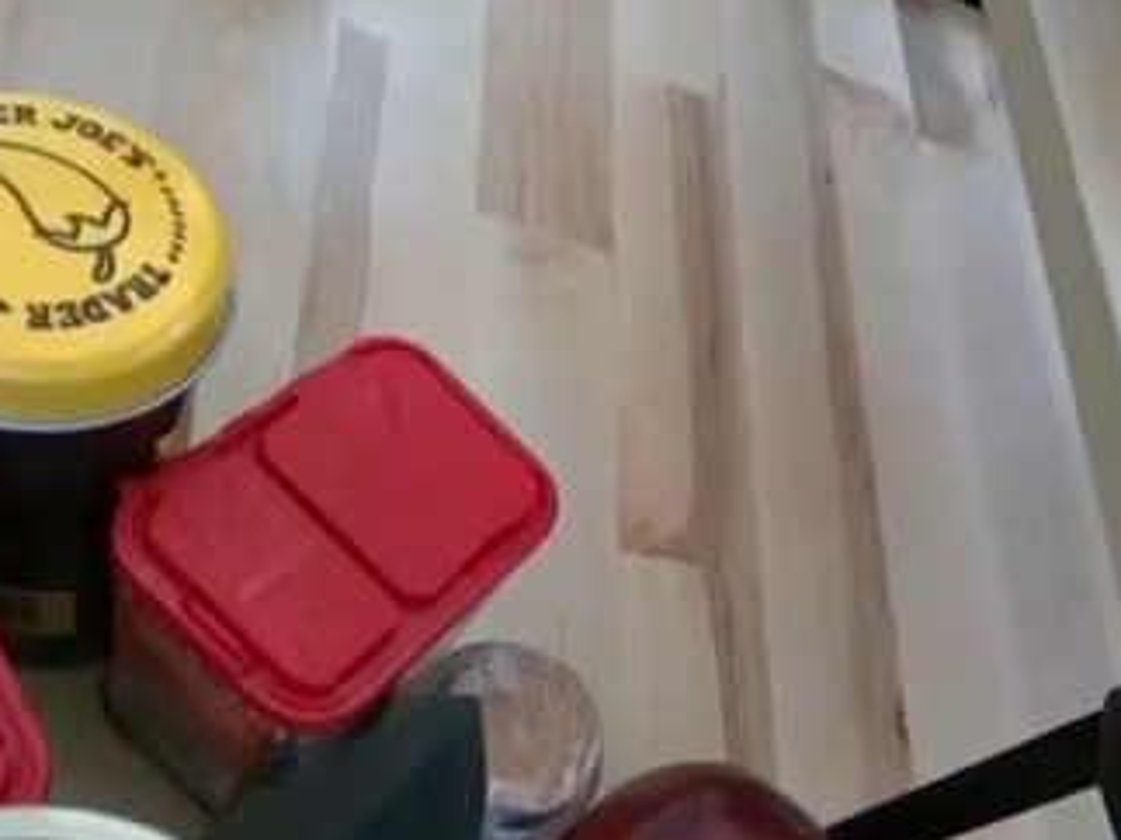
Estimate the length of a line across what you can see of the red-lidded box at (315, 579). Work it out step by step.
True span ≈ 4.6 cm
Endpoints: (192, 455), (405, 669)
Apparent span = sqrt((405 - 192)^2 + (669 - 455)^2) = 302 px
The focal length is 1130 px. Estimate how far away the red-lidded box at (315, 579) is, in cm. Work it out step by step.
Depth = focal length * true span / apparent span = 1130 * 4.6 / 302 = 17.2 cm
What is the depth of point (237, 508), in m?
0.172
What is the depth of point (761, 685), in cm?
30.0
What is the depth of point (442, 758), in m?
0.094
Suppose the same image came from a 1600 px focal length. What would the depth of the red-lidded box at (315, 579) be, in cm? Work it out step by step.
Depth = focal length * true span / apparent span = 1600 * 4.6 / 302 = 24.4 cm
